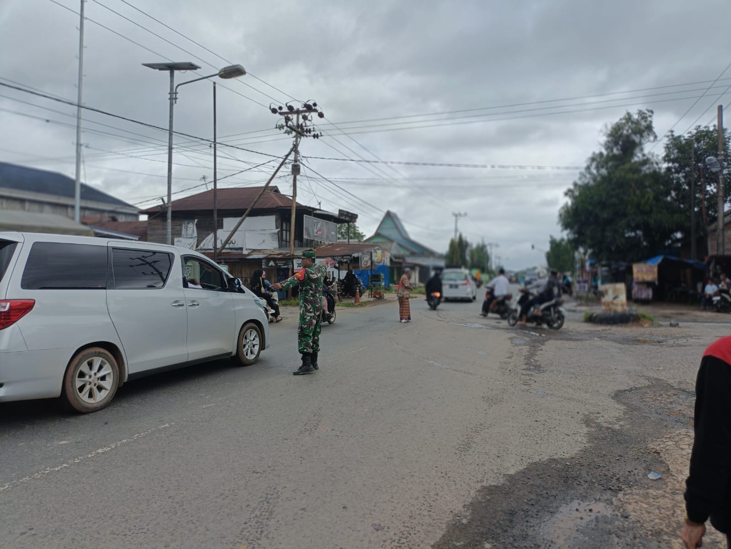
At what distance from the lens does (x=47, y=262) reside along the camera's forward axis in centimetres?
512

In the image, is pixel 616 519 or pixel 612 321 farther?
pixel 612 321

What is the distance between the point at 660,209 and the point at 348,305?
18.6 m

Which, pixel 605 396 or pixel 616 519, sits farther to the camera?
pixel 605 396

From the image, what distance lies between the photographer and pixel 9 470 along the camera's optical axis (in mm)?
3914

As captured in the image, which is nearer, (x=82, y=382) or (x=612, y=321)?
(x=82, y=382)

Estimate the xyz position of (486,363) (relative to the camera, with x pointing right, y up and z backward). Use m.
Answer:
(2.08, -1.54, -8.66)

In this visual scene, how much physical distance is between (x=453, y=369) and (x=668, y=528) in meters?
5.01

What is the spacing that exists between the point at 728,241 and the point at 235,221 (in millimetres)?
26610

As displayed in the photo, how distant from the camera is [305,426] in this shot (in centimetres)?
497

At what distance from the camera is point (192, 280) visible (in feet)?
23.5

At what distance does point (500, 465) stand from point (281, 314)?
51.4 feet

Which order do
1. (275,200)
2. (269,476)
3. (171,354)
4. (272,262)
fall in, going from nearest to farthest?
(269,476) < (171,354) < (272,262) < (275,200)

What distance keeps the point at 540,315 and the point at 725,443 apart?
44.7ft

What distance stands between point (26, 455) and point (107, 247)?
2393 millimetres

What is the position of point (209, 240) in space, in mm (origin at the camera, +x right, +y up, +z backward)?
(-9708, 2089, -31344)

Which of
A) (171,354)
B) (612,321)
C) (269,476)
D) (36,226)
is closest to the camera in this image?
(269,476)

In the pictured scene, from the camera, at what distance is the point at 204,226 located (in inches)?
1243

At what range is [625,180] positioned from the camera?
29.2 m

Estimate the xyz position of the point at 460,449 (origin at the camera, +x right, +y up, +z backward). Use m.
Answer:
(0.83, -1.52, -4.39)

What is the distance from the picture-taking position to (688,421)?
209 inches

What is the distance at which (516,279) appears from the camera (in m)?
52.5

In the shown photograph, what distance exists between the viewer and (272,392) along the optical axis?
251 inches
